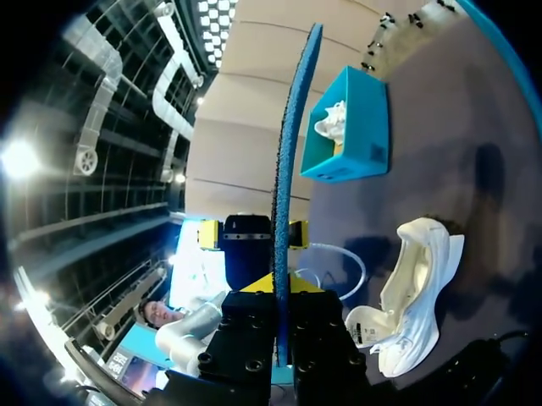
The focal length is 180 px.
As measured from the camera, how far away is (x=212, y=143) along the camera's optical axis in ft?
5.605

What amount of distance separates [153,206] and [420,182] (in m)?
6.693

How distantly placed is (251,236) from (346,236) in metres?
0.409

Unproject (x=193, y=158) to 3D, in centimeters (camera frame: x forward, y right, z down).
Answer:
(174.6, -98.8, -54.9)

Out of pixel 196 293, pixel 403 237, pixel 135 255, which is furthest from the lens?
pixel 135 255

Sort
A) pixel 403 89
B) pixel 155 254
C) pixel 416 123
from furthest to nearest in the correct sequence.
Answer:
pixel 155 254
pixel 403 89
pixel 416 123

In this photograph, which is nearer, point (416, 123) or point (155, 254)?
point (416, 123)

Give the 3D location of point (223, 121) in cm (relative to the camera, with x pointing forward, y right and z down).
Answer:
(163.1, -62.2, -90.5)

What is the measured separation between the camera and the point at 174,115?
4.105 metres

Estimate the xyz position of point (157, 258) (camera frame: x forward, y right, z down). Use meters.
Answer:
(5.090, -4.536, 1.813)

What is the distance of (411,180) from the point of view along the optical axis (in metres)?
0.311

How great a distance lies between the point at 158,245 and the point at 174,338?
21.331 ft

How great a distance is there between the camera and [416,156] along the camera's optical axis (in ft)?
0.974

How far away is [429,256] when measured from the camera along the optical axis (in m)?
0.168

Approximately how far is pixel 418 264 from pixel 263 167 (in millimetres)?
1765

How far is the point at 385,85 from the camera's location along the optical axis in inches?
15.24

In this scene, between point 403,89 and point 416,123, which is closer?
point 416,123

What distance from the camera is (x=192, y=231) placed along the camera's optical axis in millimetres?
1774

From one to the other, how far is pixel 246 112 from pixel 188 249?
5.248 feet

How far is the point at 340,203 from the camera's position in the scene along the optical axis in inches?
24.84

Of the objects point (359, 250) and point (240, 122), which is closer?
point (359, 250)

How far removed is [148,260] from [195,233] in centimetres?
495.3

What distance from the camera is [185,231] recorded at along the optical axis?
1747 mm
